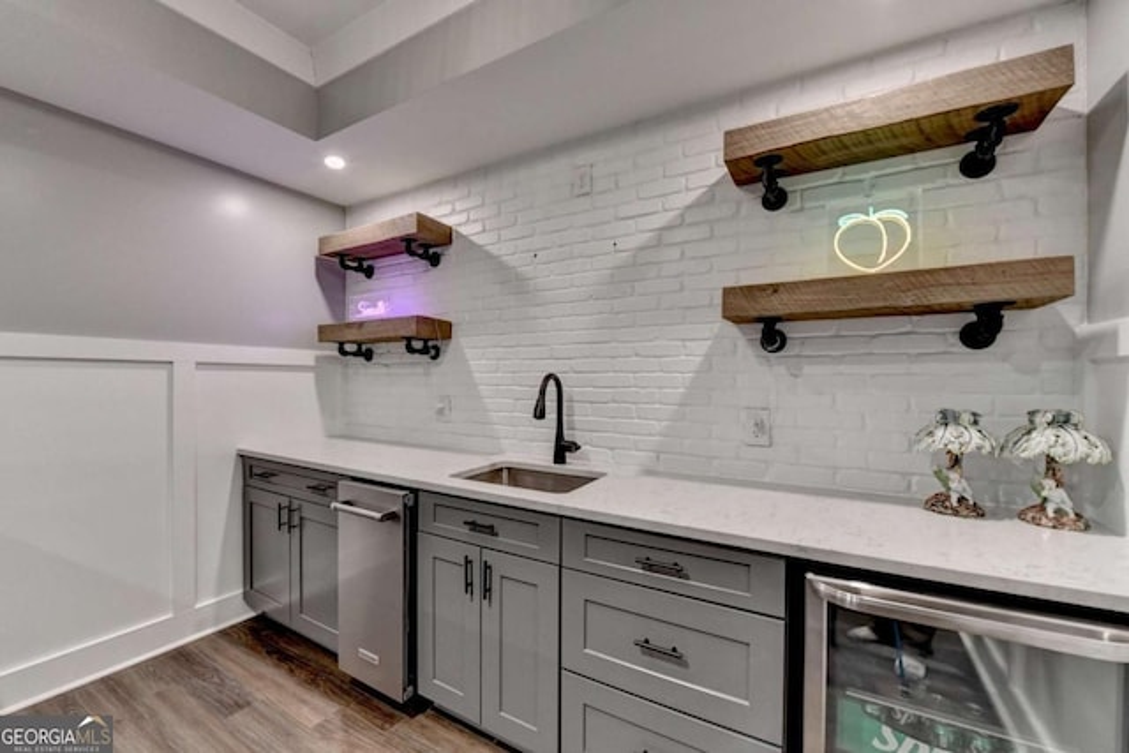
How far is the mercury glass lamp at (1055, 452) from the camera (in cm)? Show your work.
Edge pixels: (1055, 408), (1055, 529)
True span ≈ 31.7 cm
Span in the image = 529 - 408 = 121 px
Focal length ≈ 480 px
Depth = focal length * true span / span in the image = 480 * 31.7 / 121 = 125.8 cm
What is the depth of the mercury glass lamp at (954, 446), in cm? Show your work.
Edge pixels: (955, 409), (955, 516)
True span ≈ 31.4 cm
Span in the image = 516 - 409 = 107 px
Depth = focal length * true span / span in the image = 480 * 31.4 / 107 = 140.9 cm
